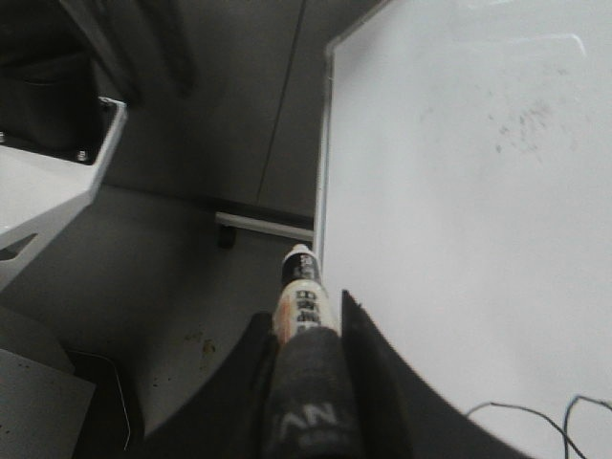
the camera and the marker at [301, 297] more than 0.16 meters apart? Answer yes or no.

No.

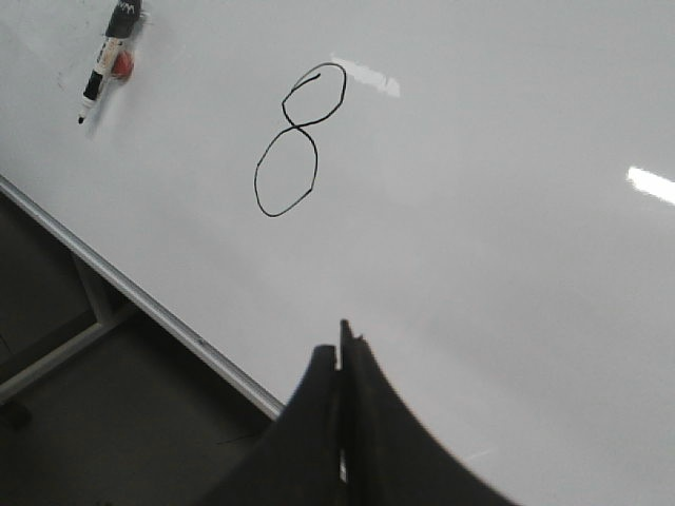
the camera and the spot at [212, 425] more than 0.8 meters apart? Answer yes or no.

Yes.

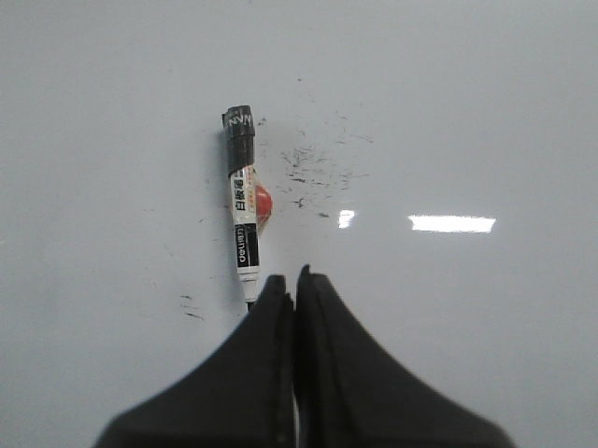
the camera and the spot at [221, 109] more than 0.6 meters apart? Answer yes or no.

No.

